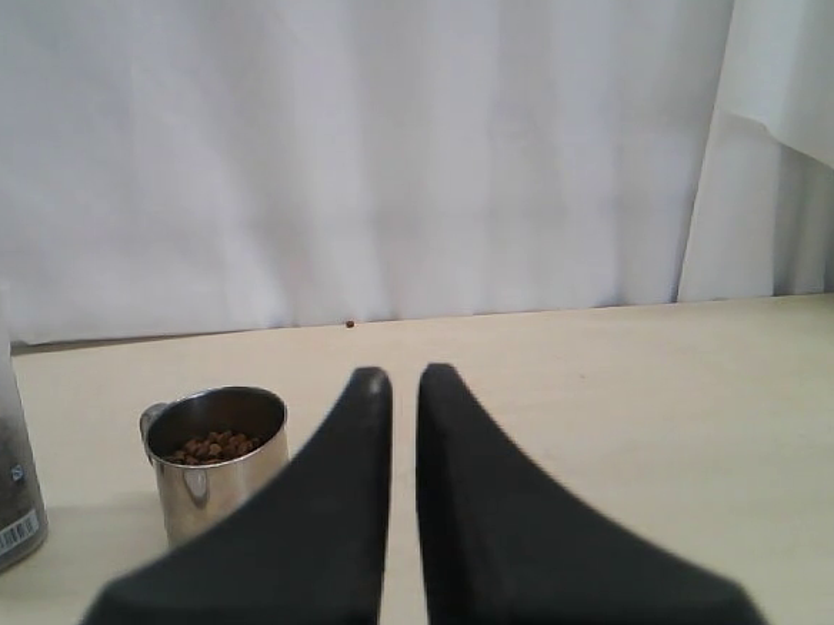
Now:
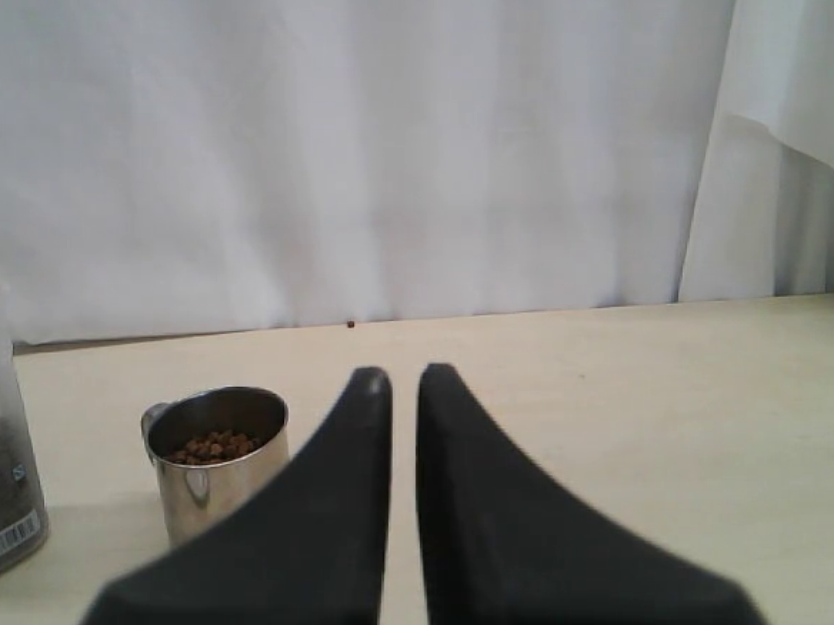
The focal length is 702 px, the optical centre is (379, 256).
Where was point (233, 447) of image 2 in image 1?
[232, 447]
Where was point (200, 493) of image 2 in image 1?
[199, 493]
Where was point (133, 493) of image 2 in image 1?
[134, 493]
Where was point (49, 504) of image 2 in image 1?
[48, 504]
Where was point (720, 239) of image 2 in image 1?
[719, 238]
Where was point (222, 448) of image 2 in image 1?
[220, 448]
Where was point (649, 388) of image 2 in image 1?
[648, 388]
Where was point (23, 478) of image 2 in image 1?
[22, 479]
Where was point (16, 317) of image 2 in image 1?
[15, 317]
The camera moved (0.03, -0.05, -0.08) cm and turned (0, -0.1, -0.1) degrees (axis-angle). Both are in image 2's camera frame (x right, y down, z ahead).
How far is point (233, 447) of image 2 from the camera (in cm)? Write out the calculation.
In image 1: (232, 447)
Lens distortion: small
Without the rotation = (232, 447) rotated by (0, 0.1, 0.1) degrees = (233, 447)
Shift in x = 233 - 233 = 0 px, too small to triangulate
Depth by eye: about 44.6 cm
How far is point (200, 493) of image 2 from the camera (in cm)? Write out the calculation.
In image 1: (199, 493)
Lens distortion: small
Without the rotation = (199, 493) rotated by (0, 0.1, 0.1) degrees = (200, 493)
Shift in x = 200 - 200 = 0 px, too small to triangulate
Depth by eye: about 38.8 cm
